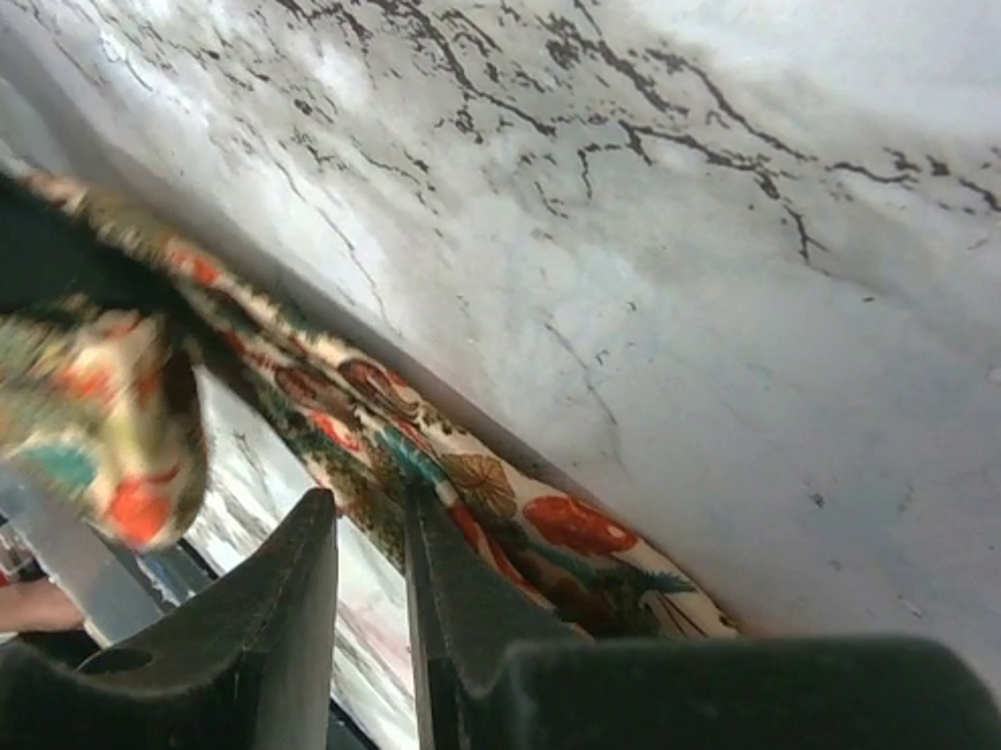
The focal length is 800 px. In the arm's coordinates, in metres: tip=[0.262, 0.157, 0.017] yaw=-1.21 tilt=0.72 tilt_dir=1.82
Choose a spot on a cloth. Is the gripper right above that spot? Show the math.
Cloth: at (78, 394)
Going straight down, the gripper lands at: (394, 484)
Error right in the picture: about -0.033 m
Error up in the picture: about 0.031 m
Picture right, in the arm's axes = (cos(yaw), sin(yaw)) = (cos(-1.21), sin(-1.21)) = (0.353, -0.936)
Picture up, in the arm's axes = (-sin(yaw), cos(yaw)) = (0.936, 0.353)
Move = error right * picture right + error up * picture up = -0.033 * (0.353, -0.936) + 0.031 * (0.936, 0.353) = (0.017, 0.042) m
New position = tip + move = (0.262, 0.157) + (0.017, 0.042) = (0.279, 0.199) m
Distance to move = sqrt(0.017^2 + 0.042^2) = 0.045 m
Lined up (within 0.02 m)? 0.045 >= 0.02, so no
